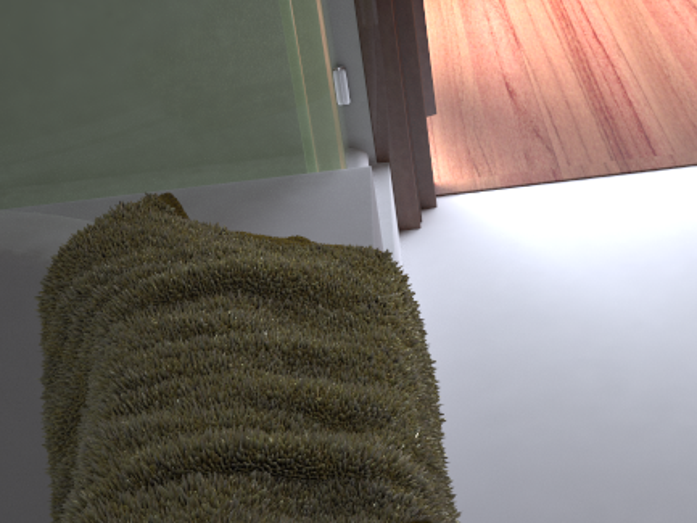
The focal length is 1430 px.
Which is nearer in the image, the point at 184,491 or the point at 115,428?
the point at 184,491

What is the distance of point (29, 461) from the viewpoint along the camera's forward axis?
1.45m

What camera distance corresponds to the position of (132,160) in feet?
5.15

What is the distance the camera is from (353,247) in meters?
1.32

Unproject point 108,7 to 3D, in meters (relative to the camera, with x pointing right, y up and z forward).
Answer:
(-0.24, 0.26, 1.49)

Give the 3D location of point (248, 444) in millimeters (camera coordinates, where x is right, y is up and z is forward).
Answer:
(-67, -125, 989)

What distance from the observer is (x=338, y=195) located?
150 centimetres

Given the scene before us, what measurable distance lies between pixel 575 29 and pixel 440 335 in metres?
1.35

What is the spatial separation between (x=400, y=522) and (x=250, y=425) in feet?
0.46

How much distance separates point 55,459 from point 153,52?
0.46 meters

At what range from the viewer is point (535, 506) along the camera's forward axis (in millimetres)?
1714

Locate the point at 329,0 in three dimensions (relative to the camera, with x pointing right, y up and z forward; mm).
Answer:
(-28, 408, 2256)

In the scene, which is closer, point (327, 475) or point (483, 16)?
point (327, 475)

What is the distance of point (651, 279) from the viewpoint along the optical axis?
2167mm

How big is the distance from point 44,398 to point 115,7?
0.43 metres

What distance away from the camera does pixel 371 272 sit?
50.2 inches

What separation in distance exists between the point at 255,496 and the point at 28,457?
21.8 inches

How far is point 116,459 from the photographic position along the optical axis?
100cm

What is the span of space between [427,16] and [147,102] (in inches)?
78.6

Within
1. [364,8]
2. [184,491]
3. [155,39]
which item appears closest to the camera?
[184,491]

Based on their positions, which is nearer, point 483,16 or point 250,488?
point 250,488

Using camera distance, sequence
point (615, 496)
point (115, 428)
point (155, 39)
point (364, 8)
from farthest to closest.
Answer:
point (364, 8)
point (615, 496)
point (155, 39)
point (115, 428)

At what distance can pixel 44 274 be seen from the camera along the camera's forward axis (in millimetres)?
1374
